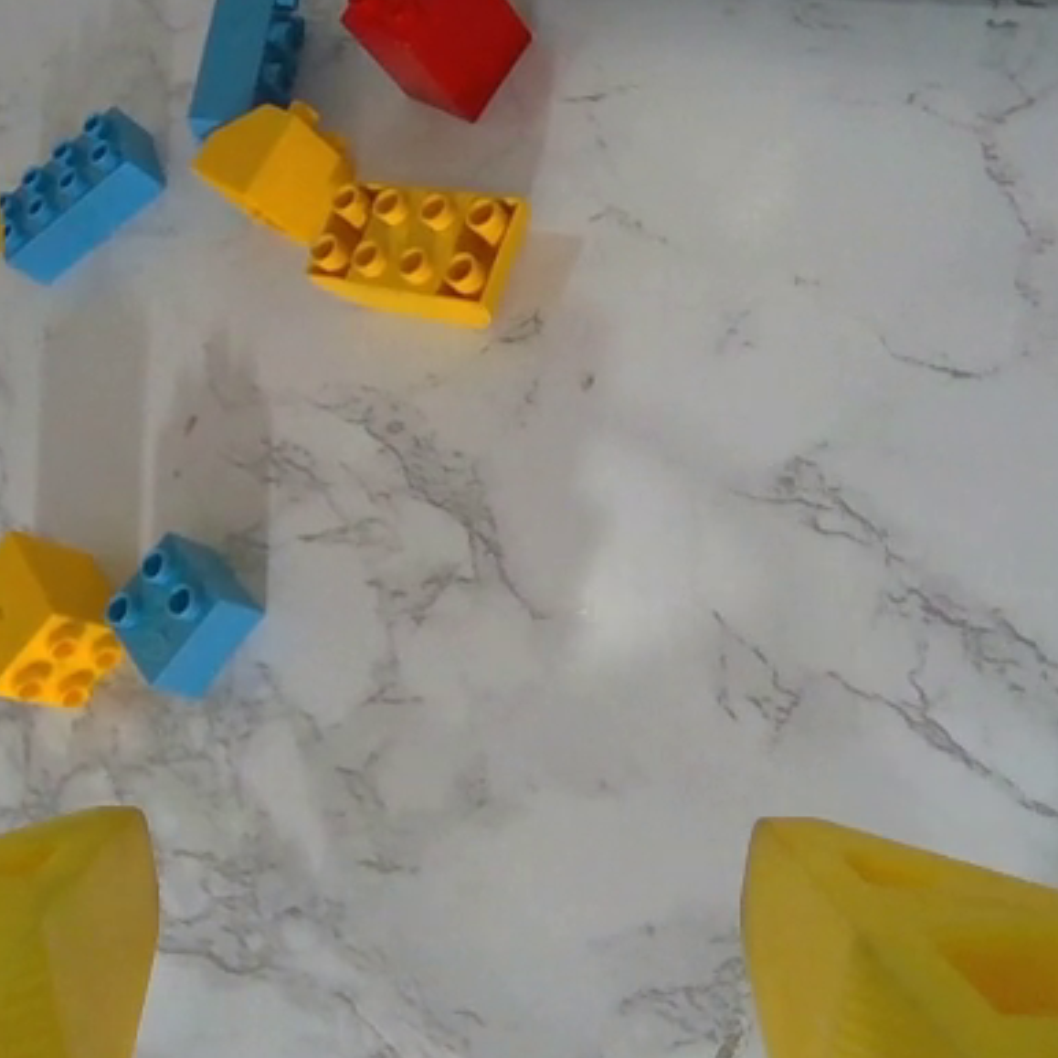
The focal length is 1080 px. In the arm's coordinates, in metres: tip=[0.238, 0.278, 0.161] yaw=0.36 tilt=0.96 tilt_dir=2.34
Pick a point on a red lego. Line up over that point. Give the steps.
Red lego: at (434, 20)
Going straight down, the gripper lands at: (827, 907)
Offset right in the image ≈ -0.065 m
Offset up in the image ≈ 0.224 m
Image right, in the arm's axes = (cos(yaw), sin(yaw)) = (cos(0.36), sin(0.36)) = (0.936, 0.352)
Image up, in the arm's axes = (-sin(yaw), cos(yaw)) = (-0.352, 0.936)
Move = offset right · image right + offset up · image up = -0.065 · (0.936, 0.352) + 0.224 · (-0.352, 0.936) = (-0.140, 0.187) m
Target = tip + move = (0.238, 0.278) + (-0.140, 0.187) = (0.098, 0.465) m
Distance to move = √((-0.140)² + 0.187²) = 0.234 m
Lined up to begin with (within 0.02 m)? 0.234 ≥ 0.02, so no
